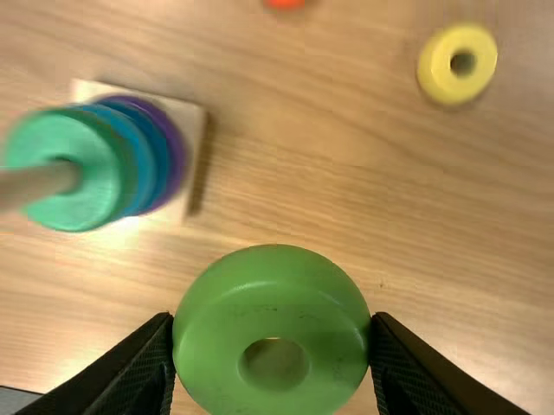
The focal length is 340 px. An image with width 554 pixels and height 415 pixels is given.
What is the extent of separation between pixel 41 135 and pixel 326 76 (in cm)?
17.6

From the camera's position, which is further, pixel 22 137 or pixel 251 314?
pixel 22 137

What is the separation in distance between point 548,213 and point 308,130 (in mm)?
202

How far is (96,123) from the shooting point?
0.15 meters

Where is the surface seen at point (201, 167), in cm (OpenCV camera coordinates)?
(-5.2, -3.1, 25.0)

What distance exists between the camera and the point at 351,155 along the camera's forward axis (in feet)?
0.82

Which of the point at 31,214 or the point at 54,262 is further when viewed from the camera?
the point at 54,262

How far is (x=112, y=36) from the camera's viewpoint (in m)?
0.23

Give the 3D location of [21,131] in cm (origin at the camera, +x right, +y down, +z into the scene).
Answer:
(-10.9, -3.4, 14.5)

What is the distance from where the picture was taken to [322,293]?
3.09 inches

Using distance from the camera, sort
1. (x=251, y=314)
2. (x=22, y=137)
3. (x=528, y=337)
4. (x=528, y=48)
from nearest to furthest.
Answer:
(x=251, y=314) → (x=22, y=137) → (x=528, y=48) → (x=528, y=337)

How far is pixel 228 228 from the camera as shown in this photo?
0.26 m

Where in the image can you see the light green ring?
[271,312]

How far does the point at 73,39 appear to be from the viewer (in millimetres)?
227

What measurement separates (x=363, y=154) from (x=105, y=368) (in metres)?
0.22

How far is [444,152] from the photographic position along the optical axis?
24.9cm

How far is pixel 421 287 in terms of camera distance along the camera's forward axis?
277 millimetres

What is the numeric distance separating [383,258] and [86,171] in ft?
0.72
